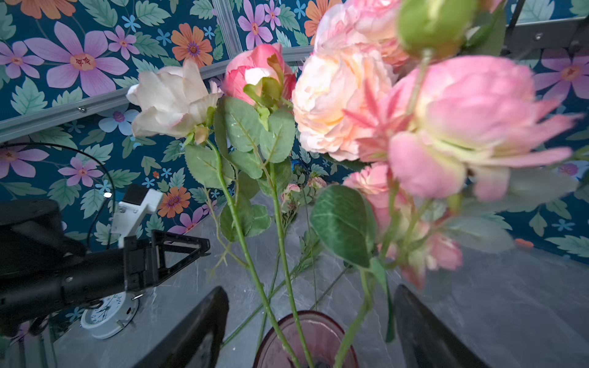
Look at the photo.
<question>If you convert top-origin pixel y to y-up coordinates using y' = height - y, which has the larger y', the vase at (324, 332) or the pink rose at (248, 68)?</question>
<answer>the pink rose</answer>
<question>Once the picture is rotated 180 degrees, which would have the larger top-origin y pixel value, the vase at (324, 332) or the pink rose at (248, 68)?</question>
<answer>the pink rose</answer>
